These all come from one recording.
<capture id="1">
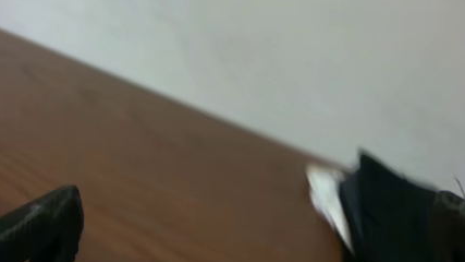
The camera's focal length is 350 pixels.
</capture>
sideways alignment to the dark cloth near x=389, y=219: 15.5 centimeters right.
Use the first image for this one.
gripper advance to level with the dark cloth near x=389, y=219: 24.1 centimeters.
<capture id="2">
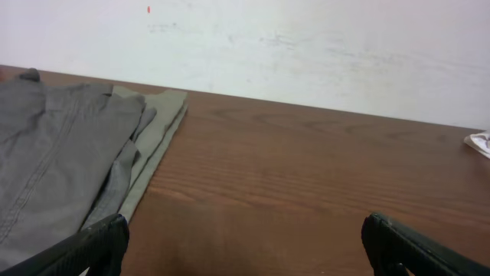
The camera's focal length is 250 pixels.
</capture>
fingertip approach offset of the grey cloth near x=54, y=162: 18.5 centimeters.
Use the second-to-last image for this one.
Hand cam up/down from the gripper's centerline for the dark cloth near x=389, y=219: Down.
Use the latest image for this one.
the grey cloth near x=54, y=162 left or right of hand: Left.
